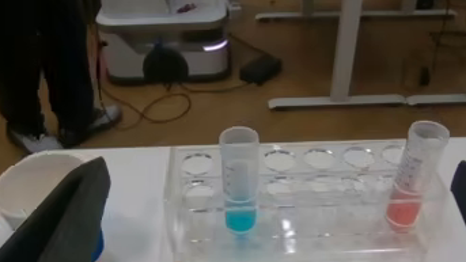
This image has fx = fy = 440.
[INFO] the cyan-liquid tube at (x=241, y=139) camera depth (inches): 13.6
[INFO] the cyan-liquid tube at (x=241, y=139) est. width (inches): 1.1
